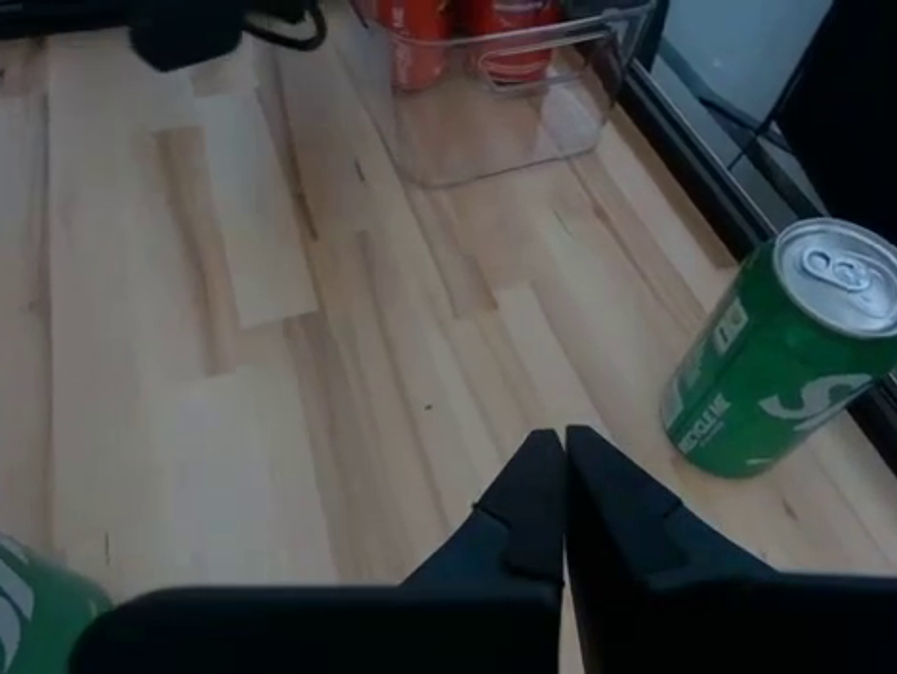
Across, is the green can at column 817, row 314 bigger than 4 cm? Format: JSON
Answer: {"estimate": true}
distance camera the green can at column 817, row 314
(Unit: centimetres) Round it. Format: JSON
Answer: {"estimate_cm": 21}
